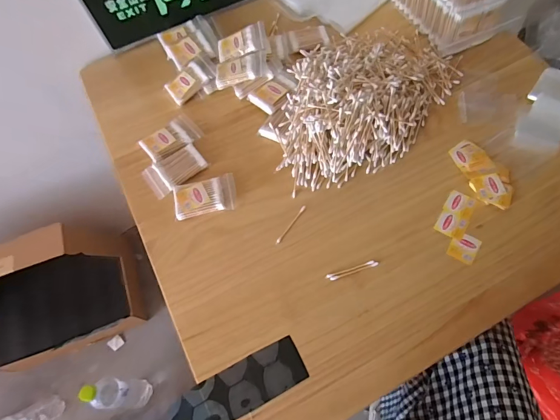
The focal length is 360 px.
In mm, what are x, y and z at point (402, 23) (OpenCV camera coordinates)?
(254, -377, 737)

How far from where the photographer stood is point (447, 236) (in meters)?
0.517

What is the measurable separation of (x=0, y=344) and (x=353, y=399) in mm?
990

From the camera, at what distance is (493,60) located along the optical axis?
2.234ft

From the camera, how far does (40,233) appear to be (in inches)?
33.39

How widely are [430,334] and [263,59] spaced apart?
529mm

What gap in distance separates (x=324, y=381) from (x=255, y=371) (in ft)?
0.296

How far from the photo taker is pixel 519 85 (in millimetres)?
638

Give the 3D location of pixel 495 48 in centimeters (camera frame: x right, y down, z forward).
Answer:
(43.1, -32.0, 69.3)

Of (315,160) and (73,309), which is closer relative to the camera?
(315,160)

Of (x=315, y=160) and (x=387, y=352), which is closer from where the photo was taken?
(x=387, y=352)

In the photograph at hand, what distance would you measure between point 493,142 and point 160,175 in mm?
558

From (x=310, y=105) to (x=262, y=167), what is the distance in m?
0.126

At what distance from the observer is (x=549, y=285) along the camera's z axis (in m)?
0.458

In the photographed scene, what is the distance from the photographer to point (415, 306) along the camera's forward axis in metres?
0.471

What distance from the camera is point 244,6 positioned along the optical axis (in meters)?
0.803

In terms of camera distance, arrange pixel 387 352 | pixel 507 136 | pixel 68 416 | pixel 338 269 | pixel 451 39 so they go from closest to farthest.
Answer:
pixel 387 352 < pixel 338 269 < pixel 507 136 < pixel 451 39 < pixel 68 416

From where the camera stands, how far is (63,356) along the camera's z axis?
1026mm

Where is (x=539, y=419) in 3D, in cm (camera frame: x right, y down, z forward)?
(34.1, 27.5, 41.4)

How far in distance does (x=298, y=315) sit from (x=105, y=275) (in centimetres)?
72.3

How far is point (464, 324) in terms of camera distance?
451 mm

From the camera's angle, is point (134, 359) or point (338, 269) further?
point (134, 359)

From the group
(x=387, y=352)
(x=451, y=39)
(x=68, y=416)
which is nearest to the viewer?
(x=387, y=352)
